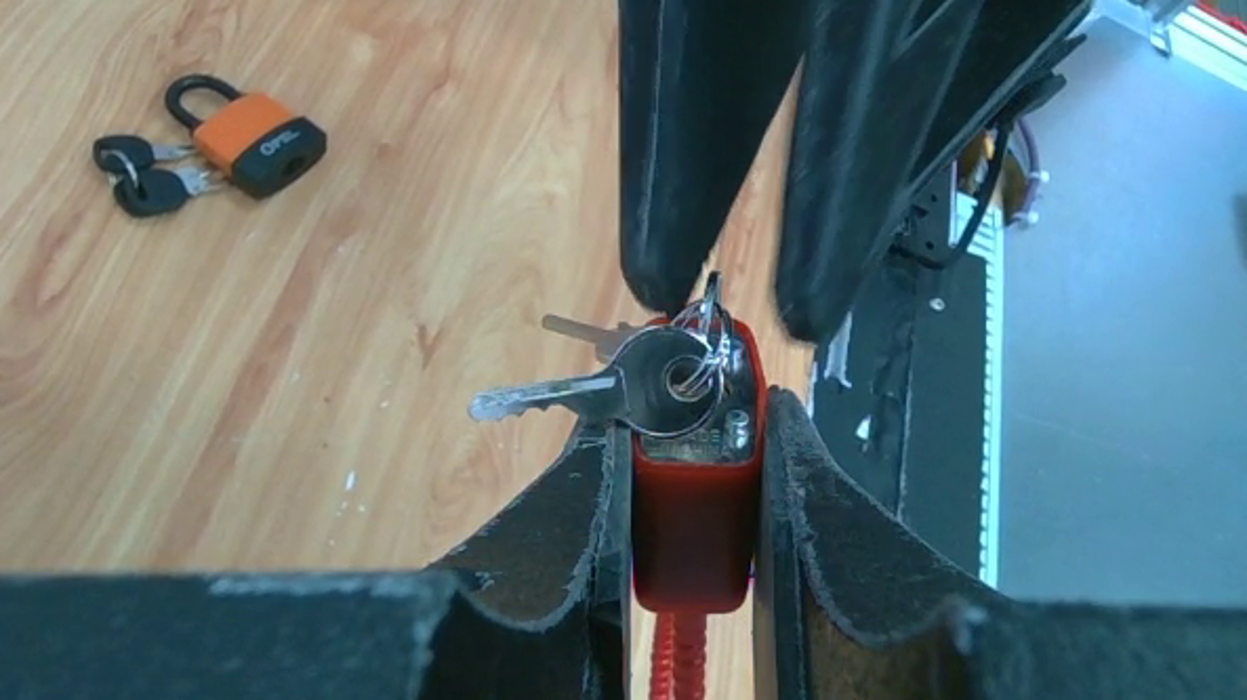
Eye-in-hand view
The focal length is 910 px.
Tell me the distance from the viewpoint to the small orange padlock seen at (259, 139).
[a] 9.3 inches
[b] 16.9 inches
[b]
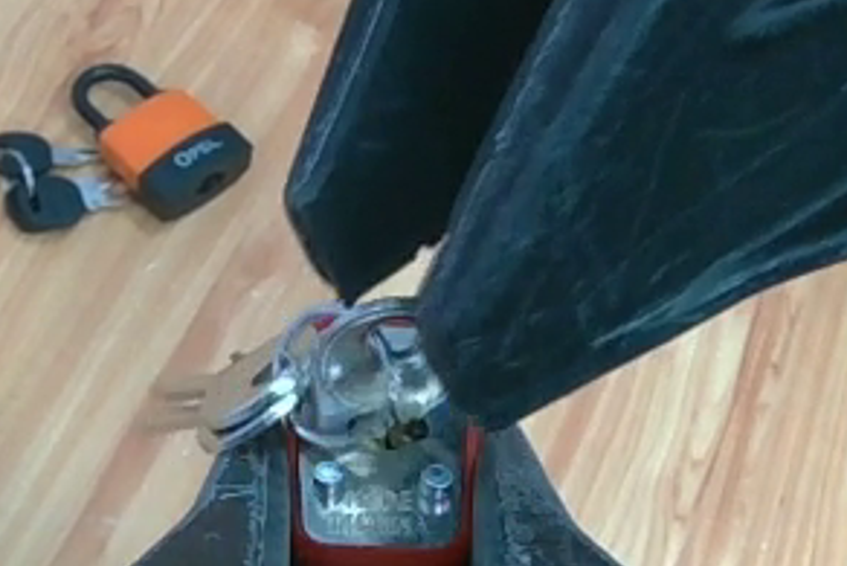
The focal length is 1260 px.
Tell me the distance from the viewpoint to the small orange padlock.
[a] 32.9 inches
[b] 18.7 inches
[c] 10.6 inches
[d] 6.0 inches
[b]
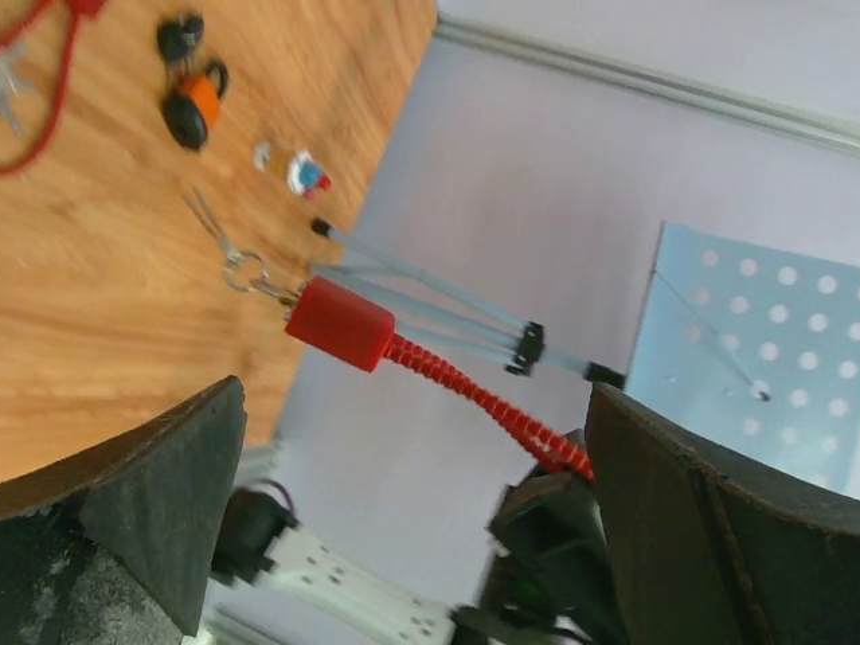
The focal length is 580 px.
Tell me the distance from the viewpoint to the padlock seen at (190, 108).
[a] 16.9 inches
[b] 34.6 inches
[a]
